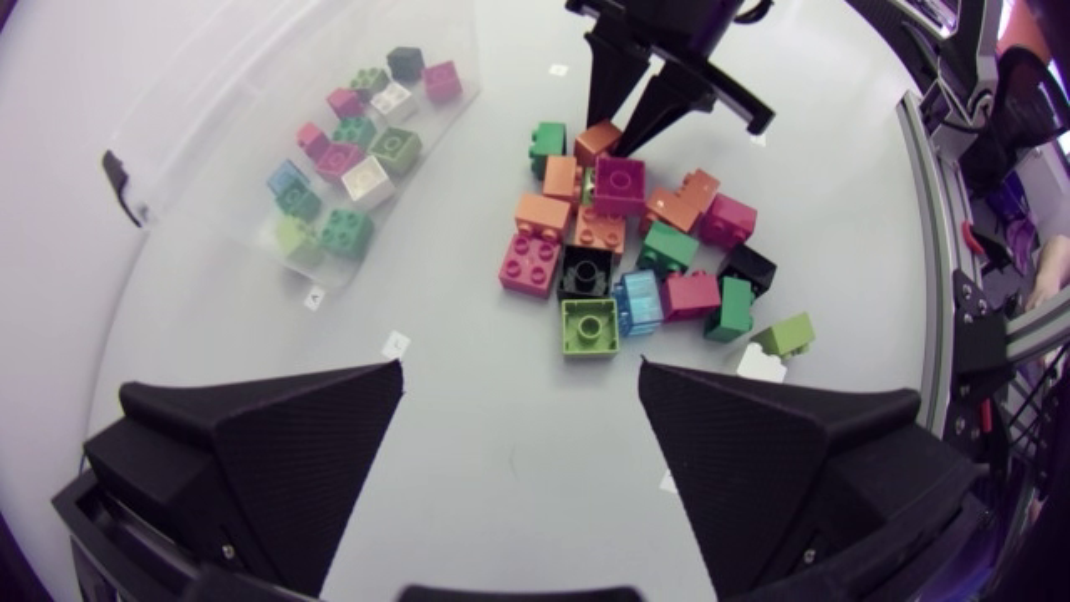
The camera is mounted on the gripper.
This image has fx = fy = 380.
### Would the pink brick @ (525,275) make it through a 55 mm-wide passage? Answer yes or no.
yes

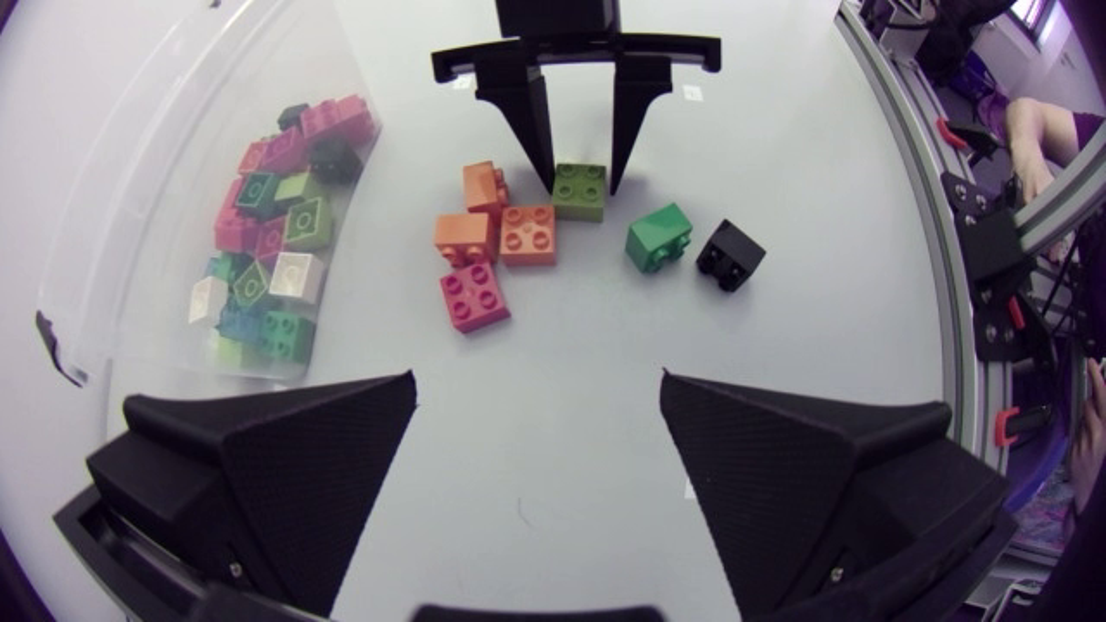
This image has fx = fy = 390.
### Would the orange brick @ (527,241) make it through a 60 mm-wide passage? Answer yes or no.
yes

